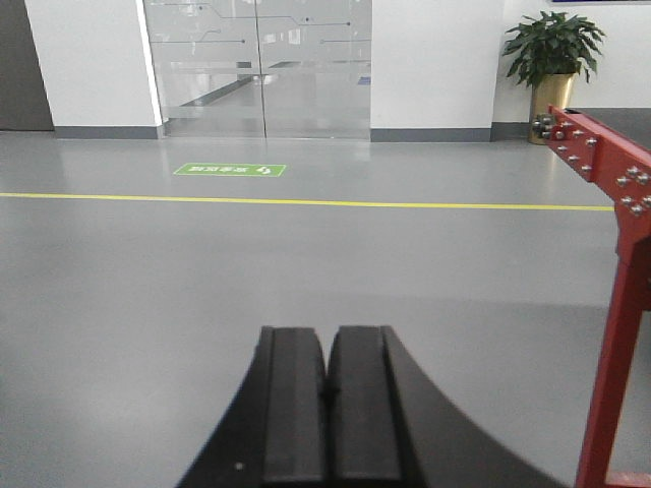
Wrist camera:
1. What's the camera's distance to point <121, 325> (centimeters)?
174.4
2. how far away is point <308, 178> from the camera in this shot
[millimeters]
3199
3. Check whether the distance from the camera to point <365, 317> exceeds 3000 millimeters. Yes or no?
no
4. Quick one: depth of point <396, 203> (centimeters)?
272.4
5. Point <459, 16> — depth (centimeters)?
363.0
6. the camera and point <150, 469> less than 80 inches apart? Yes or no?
yes
